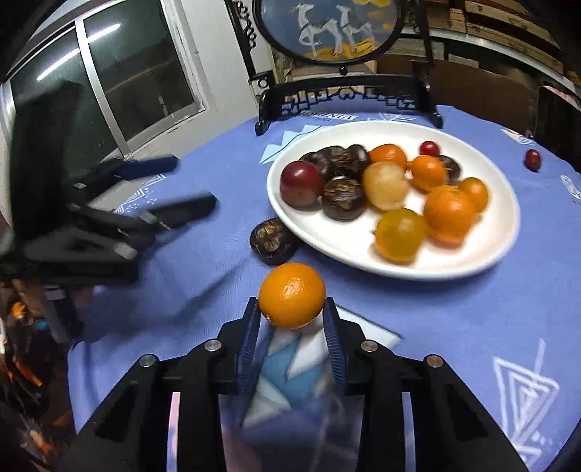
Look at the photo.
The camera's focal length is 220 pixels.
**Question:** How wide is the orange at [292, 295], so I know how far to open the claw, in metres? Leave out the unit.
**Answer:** 0.036

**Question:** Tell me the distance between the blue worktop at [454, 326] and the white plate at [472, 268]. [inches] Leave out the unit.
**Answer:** 1.6

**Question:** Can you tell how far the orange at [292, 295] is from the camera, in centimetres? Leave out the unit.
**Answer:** 10.7

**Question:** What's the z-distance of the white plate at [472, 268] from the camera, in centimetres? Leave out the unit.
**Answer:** 10.1

